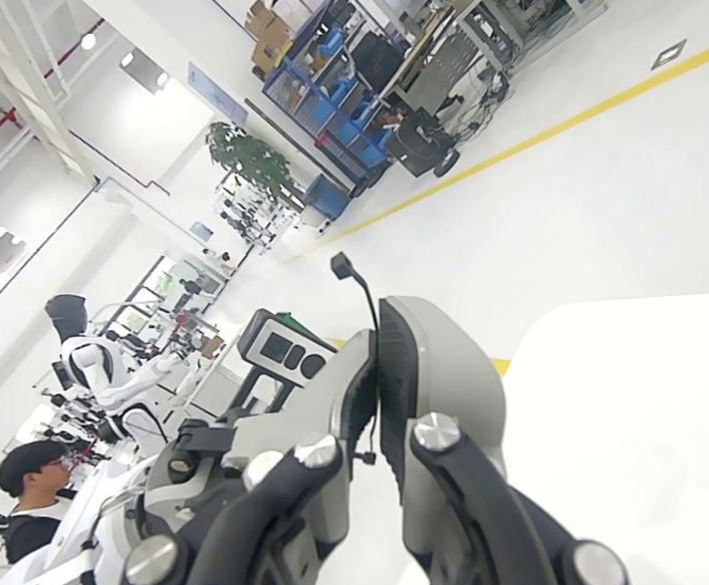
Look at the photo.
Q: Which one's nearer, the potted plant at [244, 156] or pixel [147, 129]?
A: the potted plant at [244, 156]
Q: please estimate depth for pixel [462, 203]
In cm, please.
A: 284 cm
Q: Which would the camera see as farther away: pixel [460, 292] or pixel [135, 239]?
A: pixel [135, 239]
